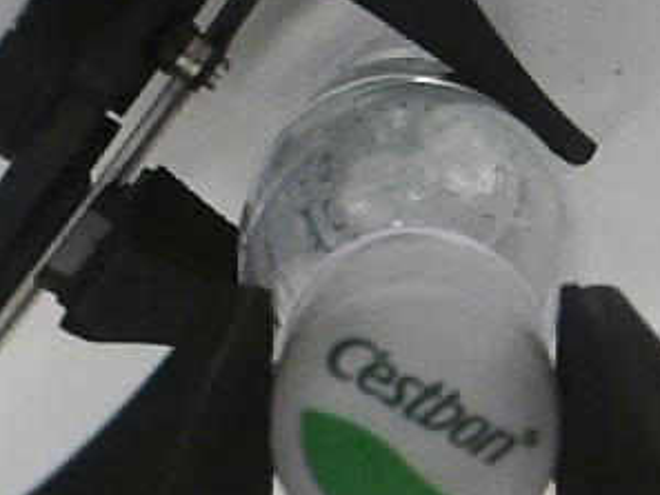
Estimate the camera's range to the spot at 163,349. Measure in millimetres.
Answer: around 298 millimetres
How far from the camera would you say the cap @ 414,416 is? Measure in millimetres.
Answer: around 113 millimetres
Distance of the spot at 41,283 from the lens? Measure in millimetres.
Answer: around 212 millimetres
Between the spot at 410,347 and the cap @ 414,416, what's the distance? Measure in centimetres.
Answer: around 0.7 centimetres
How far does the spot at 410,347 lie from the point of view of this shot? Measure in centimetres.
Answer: around 11.2 centimetres
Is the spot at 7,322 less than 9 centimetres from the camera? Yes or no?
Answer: no
